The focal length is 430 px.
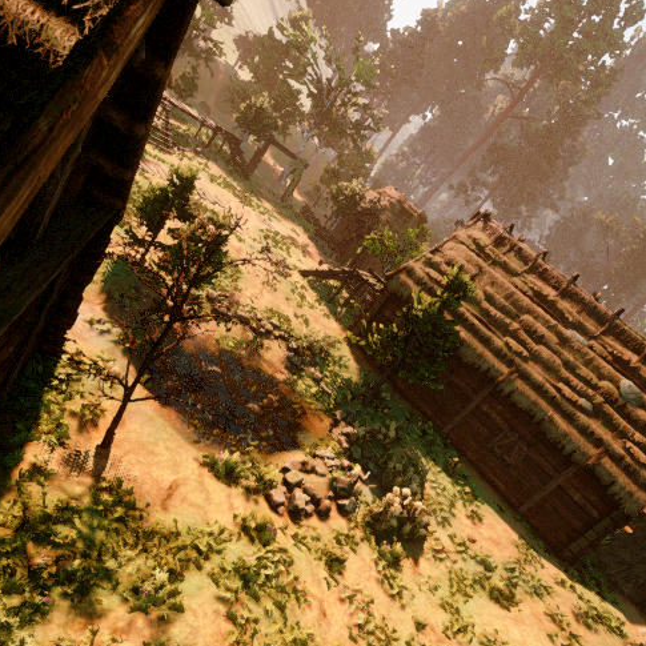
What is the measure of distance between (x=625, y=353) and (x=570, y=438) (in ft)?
15.6

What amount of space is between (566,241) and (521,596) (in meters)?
72.1

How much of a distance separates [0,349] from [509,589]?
1244cm

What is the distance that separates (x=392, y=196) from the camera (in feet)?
115

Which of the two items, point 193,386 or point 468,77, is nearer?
point 193,386

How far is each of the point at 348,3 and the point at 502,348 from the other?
238 feet

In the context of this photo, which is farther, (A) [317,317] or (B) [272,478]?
(A) [317,317]

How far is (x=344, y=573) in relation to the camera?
9.32 meters

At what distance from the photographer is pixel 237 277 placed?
18206mm

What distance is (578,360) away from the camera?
16028mm

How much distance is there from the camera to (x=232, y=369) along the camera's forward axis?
14451 millimetres

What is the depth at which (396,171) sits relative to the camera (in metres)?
80.6

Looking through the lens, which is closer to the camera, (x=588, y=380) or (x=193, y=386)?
(x=193, y=386)

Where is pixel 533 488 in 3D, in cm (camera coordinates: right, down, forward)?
(790, 620, 1506)

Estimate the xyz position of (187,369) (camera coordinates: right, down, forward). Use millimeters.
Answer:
(-4091, 1469, 13155)

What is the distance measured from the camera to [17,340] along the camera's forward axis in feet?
21.5

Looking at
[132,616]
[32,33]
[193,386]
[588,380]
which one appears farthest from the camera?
[588,380]

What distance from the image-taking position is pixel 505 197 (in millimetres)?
66973

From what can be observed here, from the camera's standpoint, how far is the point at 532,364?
625 inches

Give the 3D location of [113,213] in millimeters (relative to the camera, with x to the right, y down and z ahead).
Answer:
(-3733, -1923, 8103)

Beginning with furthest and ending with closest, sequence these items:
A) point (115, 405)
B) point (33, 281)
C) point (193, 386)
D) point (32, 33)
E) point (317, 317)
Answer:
1. point (317, 317)
2. point (193, 386)
3. point (115, 405)
4. point (33, 281)
5. point (32, 33)

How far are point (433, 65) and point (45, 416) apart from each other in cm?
7858

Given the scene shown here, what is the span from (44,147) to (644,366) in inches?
771
